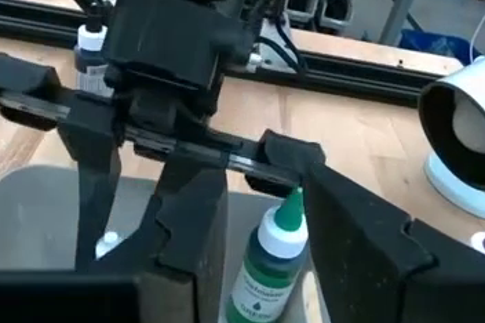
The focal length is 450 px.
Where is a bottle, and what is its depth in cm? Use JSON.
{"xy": [280, 236], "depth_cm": 24.6}
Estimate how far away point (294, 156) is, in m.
0.233
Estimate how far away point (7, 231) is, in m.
0.278
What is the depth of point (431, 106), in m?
0.432
